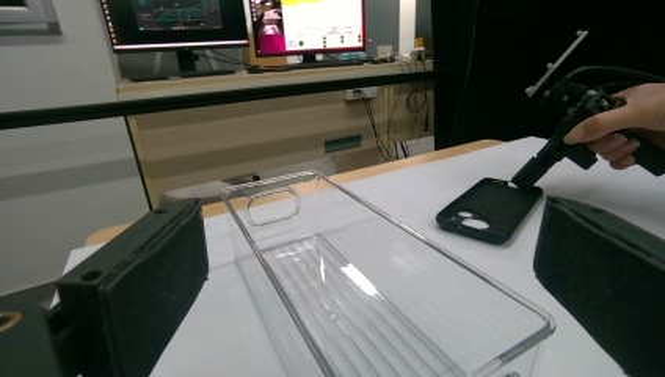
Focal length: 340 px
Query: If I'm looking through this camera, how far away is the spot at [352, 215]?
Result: About 29.8 centimeters.
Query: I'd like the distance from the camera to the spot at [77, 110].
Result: About 91.2 centimeters.
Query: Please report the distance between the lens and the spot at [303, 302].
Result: About 27.2 centimeters.
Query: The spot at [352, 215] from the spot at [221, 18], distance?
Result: About 168.8 centimeters.
